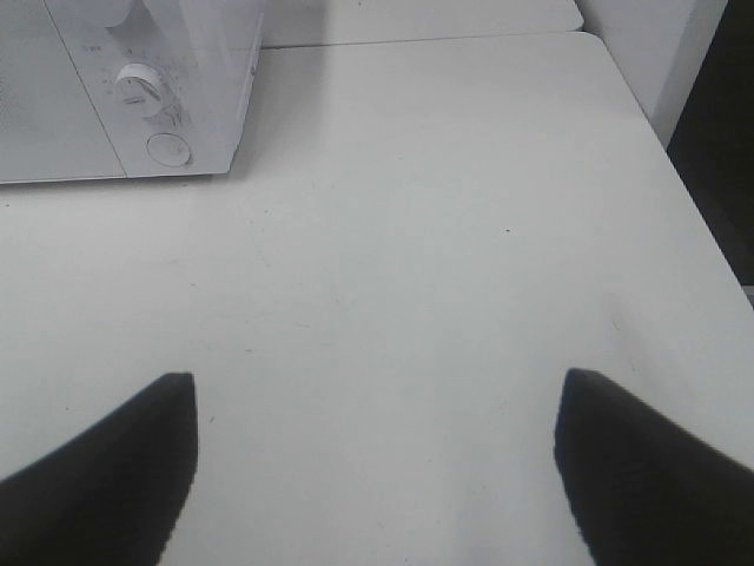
teleop check: sideways distance from claw to the microwave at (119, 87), in mm? Answer in a sentence. -> Measured sideways from the fingers, the position of the microwave is 184 millimeters to the left.
How much approach distance remains between the fingertips and the microwave, in mm? Answer in a sentence. -> The microwave lies ahead of the gripper tips, along the gripper axis, by 361 millimeters.
how far till the fingertips are even with the round button at (169, 150)
(Unit: mm) Answer in a sentence. -> To be level with the round button at (169, 150), the gripper must still advance 408 millimeters.
What left-right shift would put the TCP in line with the round button at (169, 150), in mm? Answer in a sentence. -> Measured sideways from the fingers, the position of the round button at (169, 150) is 169 millimeters to the left.
